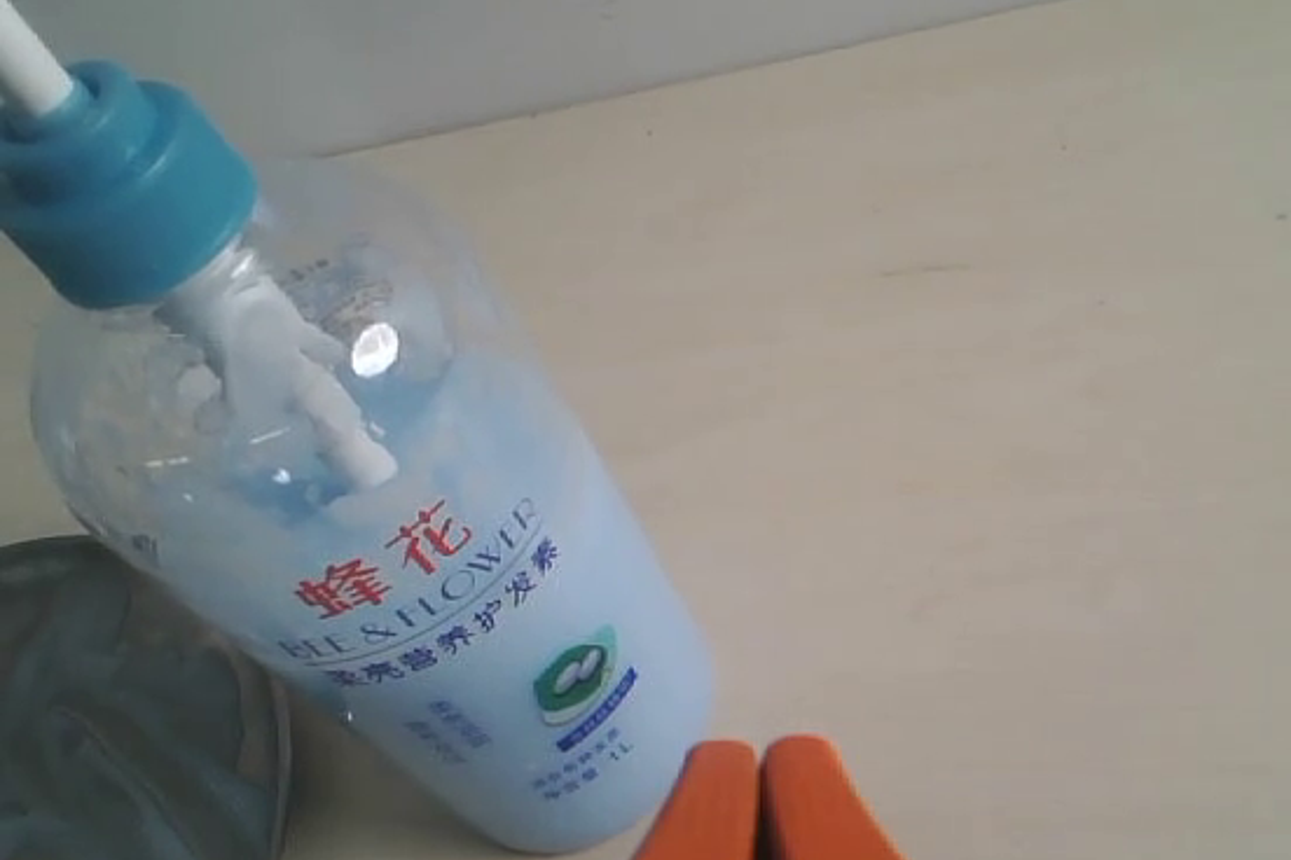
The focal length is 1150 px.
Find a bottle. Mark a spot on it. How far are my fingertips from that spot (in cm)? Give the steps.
Where the fingertips would meet: at (759, 831), depth: about 12.0 cm
Bottle: at (377, 627), depth: about 21.8 cm
Forward = object depth - fingertip depth = 21.8 - 12.0 = 9.8 cm
Right of the fingertips: about -7.1 cm
Down from the fingertips: about -1.1 cm
Total distance = sqrt(forward^2 + right^2 + down^2) = sqrt(9.8^2 + (-7.1)^2 + (-1.1)^2) = 12.2 cm
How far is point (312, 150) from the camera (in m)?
0.557
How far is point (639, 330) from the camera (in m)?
0.435
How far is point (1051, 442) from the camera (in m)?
0.359
